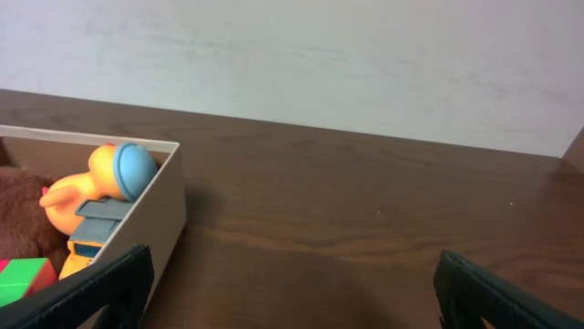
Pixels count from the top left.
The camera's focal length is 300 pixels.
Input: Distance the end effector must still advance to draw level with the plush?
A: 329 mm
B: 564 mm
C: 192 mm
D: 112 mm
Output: D: 112 mm
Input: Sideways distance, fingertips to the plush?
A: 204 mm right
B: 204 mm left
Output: B: 204 mm left
